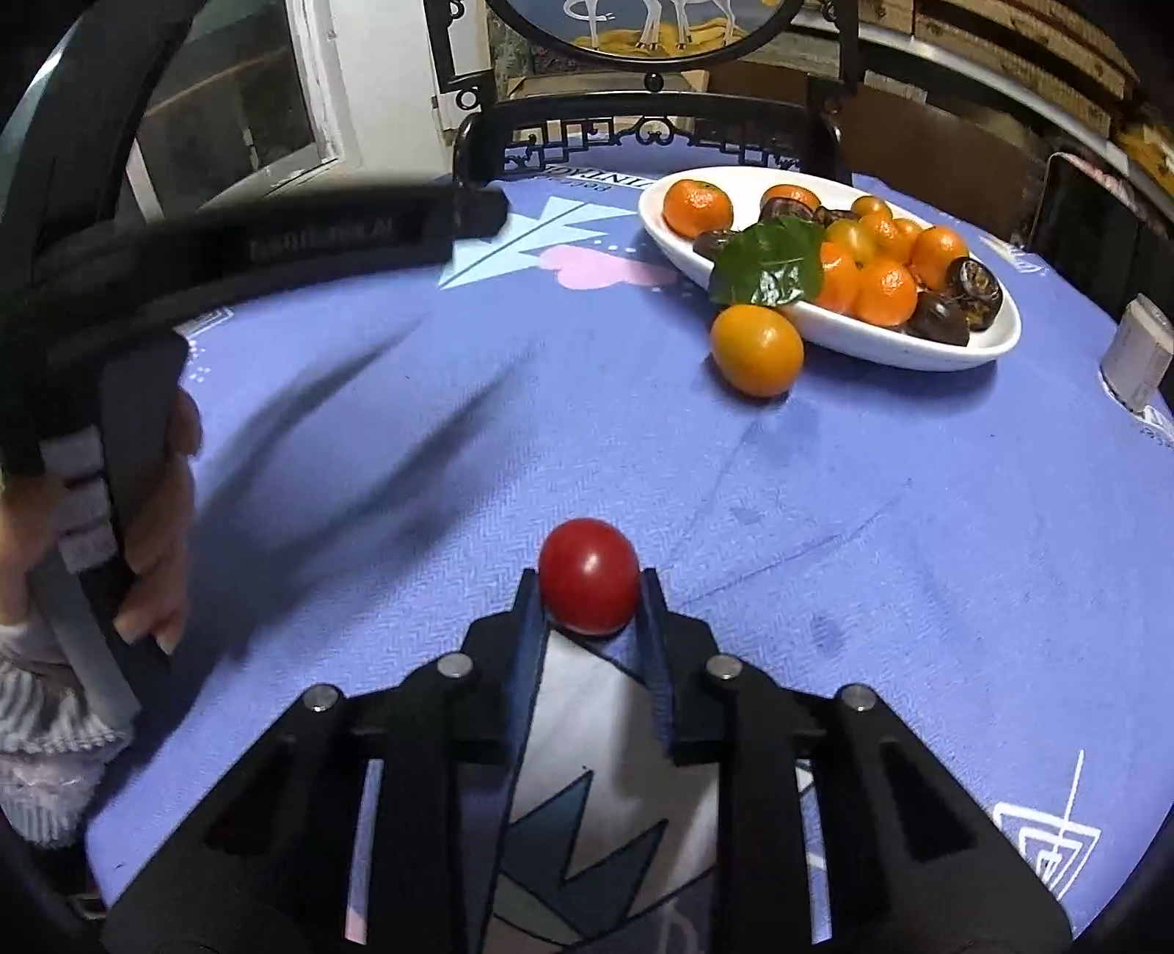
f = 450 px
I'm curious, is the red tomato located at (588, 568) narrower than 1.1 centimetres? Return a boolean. false
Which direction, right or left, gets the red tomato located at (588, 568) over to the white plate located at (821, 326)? right
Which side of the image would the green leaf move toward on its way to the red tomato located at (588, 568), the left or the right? left
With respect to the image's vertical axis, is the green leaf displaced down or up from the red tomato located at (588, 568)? up
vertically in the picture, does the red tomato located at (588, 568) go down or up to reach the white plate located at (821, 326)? up
